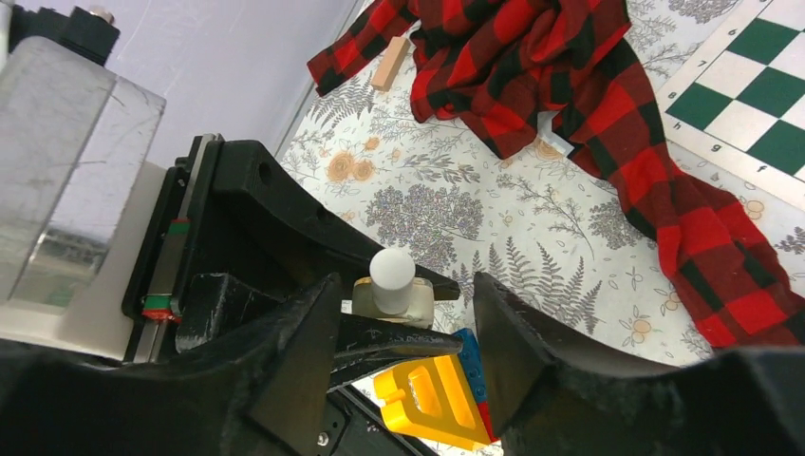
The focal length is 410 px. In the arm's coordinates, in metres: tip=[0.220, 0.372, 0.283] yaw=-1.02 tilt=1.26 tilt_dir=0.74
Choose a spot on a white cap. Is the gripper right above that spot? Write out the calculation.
White cap: at (392, 266)
Going straight down, the gripper lands at: (404, 283)
Error right in the image ~ 0.002 m
Error up in the image ~ 0.003 m
Image right, in the arm's axes = (cos(yaw), sin(yaw)) = (cos(-1.02), sin(-1.02)) = (0.523, -0.852)
Image up, in the arm's axes = (-sin(yaw), cos(yaw)) = (0.852, 0.523)
Move = error right * image right + error up * image up = 0.002 * (0.523, -0.852) + 0.003 * (0.852, 0.523) = (0.004, 0.000) m
Target = tip + move = (0.220, 0.372) + (0.004, 0.000) = (0.224, 0.372) m
Length of the move = sqrt(0.004**2 + 0.000**2) = 0.004 m
Lined up (within 0.02 m)? 0.004 < 0.02, so yes
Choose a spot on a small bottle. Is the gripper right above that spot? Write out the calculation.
Small bottle: at (392, 294)
Going straight down, the gripper lands at: (404, 283)
Error right in the image ~ -0.003 m
Error up in the image ~ -0.005 m
Image right, in the arm's axes = (cos(yaw), sin(yaw)) = (cos(-1.02), sin(-1.02)) = (0.523, -0.852)
Image up, in the arm's axes = (-sin(yaw), cos(yaw)) = (0.852, 0.523)
Move = error right * image right + error up * image up = -0.003 * (0.523, -0.852) + (-0.005) * (0.852, 0.523) = (-0.006, 0.000) m
Target = tip + move = (0.220, 0.372) + (-0.006, 0.000) = (0.214, 0.372) m
Length of the move = sqrt((-0.006)**2 + 0.000**2) = 0.006 m
Lined up (within 0.02 m)? 0.006 < 0.02, so yes
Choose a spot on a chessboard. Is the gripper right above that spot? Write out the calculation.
Chessboard: at (730, 100)
Going straight down, the gripper lands at: (404, 283)
Error right in the image ~ 0.174 m
Error up in the image ~ 0.197 m
Image right, in the arm's axes = (cos(yaw), sin(yaw)) = (cos(-1.02), sin(-1.02)) = (0.523, -0.852)
Image up, in the arm's axes = (-sin(yaw), cos(yaw)) = (0.852, 0.523)
Move = error right * image right + error up * image up = 0.174 * (0.523, -0.852) + 0.197 * (0.852, 0.523) = (0.259, -0.045) m
Target = tip + move = (0.220, 0.372) + (0.259, -0.045) = (0.479, 0.327) m
Length of the move = sqrt(0.259**2 + (-0.045)**2) = 0.263 m
Lined up (within 0.02 m)? 0.263 >= 0.02, so no
